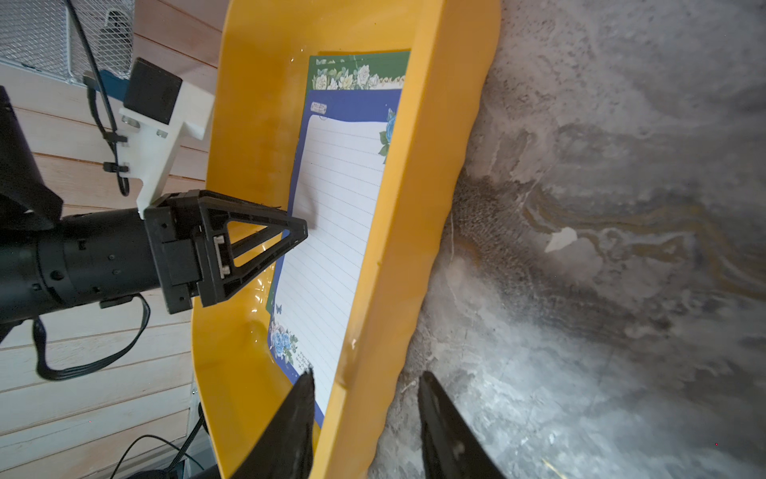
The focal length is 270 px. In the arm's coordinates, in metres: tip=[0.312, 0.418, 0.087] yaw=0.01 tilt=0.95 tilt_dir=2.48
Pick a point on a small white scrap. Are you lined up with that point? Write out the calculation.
Small white scrap: pixel (562, 238)
Where the gripper would land if lowered vertically: (464, 346)
Error right in the image ≈ 0.044 m
Error up in the image ≈ 0.052 m
Image right, in the arm's axes = (cos(yaw), sin(yaw)) = (cos(0.01), sin(0.01)) = (1.000, 0.010)
Image up, in the arm's axes = (-sin(yaw), cos(yaw)) = (-0.010, 1.000)
Move = error right × image right + error up × image up = 0.044 × (1.000, 0.010) + 0.052 × (-0.010, 1.000) = (0.043, 0.052) m
Goal = tip + move = (0.312, 0.418) + (0.043, 0.052) = (0.355, 0.470) m
Length of the move = √(0.043² + 0.052²) = 0.067 m
Lined up (within 0.02 m)? 0.067 ≥ 0.02, so no
